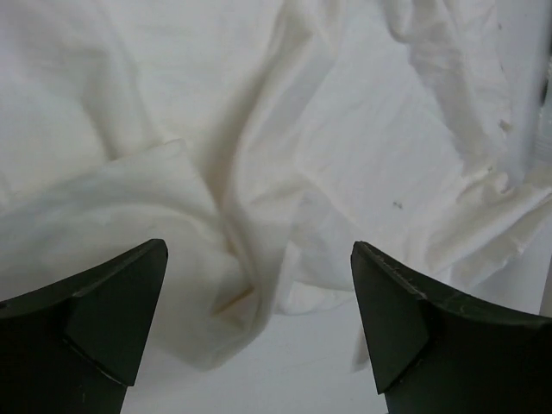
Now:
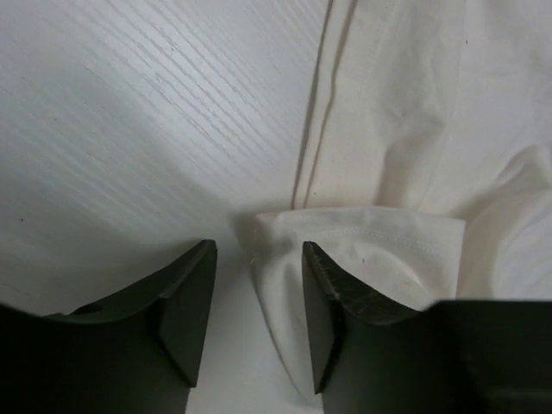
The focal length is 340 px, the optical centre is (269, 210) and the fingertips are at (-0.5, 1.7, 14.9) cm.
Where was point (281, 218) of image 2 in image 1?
out of view
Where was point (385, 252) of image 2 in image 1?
[125, 206]
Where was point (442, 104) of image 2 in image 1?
[86, 32]
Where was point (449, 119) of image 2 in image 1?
[111, 40]
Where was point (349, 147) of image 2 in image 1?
[23, 130]
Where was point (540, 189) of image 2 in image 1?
[302, 41]
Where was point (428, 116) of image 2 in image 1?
[84, 51]
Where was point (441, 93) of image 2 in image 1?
[78, 19]
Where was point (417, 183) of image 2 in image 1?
[122, 124]
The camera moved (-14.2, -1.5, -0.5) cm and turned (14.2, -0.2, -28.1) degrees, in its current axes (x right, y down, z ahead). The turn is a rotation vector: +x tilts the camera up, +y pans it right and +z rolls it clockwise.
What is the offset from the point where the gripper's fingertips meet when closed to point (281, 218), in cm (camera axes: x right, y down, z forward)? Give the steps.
Same point in image 1: out of view, so can't triangulate
Depth by eye ≈ 16.1 cm
Right of the camera = (x − centre x) × depth ÷ focal length = (281 − 269) × 16.1 ÷ 340 = 0.6 cm
Down from the camera = (y − centre y) × depth ÷ focal length = (218 − 210) × 16.1 ÷ 340 = 0.4 cm
Offset = (right, down, depth) − fingertips = (0.6, 0.4, 16.1) − (-0.5, 1.7, 14.9) = (1.1, -1.3, 1.2) cm
Is that point where the fingertips would close? no
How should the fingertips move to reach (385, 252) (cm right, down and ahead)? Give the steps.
Same point in image 1: (125, 206)
Lens distortion: small
Corrected for the turn = (125, 206) rotated by (-14.2, 0.2, 28.1) degrees = (125, 220)
Disparity in x = 125 − 385 = -260 px
Pixels from centre = 125 − 269 = -144 px
Depth = (focal length × move right − pixels from centre × move ahead) ÷ disparity = (340 × (-14.2) − (-144) × (-0.5)) ÷ (-260) = (-4828 − 72) ÷ (-260) = -4900 ÷ (-260) = 18.8 cm
Right of the camera = (x − centre x) × depth ÷ focal length = (385 − 269) × 18.8 ÷ 340 = 6.4 cm
Down from the camera = (y − centre y) × depth ÷ focal length = (252 − 210) × 18.8 ÷ 340 = 2.3 cm
Offset = (right, down, depth) − fingertips = (6.4, 2.3, 18.8) − (-0.5, 1.7, 14.9) = (6.9, 0.6, 3.9) cm
Is that point where the fingertips would close? no
